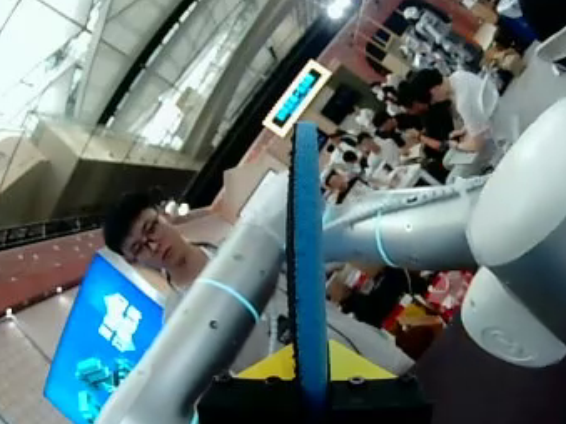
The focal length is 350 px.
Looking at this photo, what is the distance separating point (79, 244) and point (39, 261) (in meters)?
0.82

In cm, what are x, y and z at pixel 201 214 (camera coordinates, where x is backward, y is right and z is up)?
(-711.6, -168.6, -5.0)

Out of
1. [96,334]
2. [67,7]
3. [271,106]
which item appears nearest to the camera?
[96,334]

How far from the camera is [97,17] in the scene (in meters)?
3.99

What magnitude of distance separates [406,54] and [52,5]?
16.579 feet

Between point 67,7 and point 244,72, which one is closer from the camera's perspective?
point 67,7

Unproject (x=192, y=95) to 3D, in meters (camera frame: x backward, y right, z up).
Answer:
(-6.460, -1.788, 2.248)

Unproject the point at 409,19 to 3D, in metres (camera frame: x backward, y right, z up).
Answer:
(-3.961, 1.632, 2.588)

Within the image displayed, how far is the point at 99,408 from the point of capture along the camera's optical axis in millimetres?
1370

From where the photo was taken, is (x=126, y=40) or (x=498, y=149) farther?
(x=126, y=40)

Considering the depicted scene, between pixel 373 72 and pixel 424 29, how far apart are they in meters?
2.54

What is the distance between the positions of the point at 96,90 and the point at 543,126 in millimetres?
6088

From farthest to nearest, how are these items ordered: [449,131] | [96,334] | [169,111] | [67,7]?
1. [169,111]
2. [67,7]
3. [449,131]
4. [96,334]

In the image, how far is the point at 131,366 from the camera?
51.83 inches

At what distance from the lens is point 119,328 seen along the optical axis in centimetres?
129.6

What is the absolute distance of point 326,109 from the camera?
6787mm

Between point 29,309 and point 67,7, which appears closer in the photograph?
point 29,309

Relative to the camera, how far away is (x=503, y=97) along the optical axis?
3.62 meters

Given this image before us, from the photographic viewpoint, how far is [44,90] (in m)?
3.96

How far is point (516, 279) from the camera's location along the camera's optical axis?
0.376ft

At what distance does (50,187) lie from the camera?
14.777 feet

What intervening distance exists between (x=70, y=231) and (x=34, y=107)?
6.250 ft

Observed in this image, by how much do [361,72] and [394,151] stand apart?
3426 millimetres
